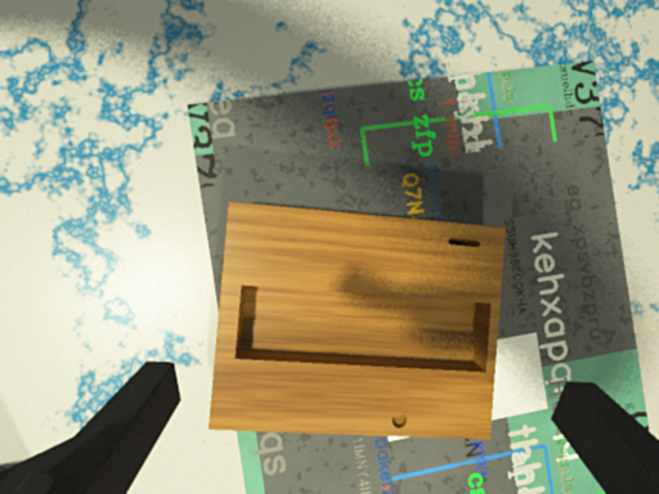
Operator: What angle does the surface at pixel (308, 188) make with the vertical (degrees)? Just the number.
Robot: 90
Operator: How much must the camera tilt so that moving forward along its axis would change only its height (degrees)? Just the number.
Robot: 5
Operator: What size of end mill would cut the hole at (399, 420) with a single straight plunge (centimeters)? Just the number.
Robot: 1.0
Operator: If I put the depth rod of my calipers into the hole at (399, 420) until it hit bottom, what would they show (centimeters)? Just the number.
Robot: 0.4
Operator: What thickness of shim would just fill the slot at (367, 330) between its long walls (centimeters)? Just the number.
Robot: 4.9
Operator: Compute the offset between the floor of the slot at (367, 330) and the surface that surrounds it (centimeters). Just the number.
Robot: 1.7
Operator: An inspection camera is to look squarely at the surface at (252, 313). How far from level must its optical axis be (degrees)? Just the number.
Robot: 90
